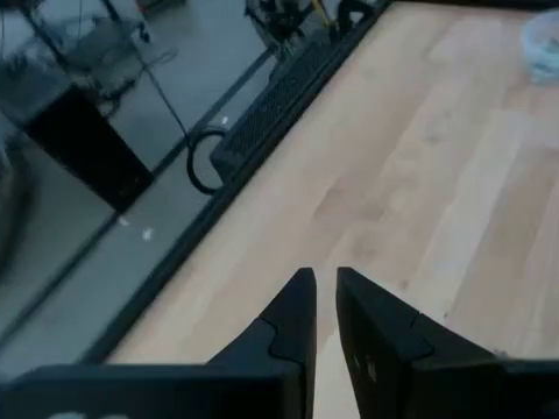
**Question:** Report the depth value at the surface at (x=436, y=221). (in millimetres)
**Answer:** roughly 431 mm

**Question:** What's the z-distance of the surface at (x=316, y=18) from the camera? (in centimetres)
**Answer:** roughly 171.8 cm

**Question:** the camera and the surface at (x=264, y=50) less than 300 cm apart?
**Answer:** yes

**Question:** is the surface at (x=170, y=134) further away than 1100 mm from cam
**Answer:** yes

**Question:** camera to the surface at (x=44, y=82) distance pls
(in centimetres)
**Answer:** roughly 145.7 cm

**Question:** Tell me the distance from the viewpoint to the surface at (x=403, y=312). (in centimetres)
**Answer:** roughly 7.5 cm

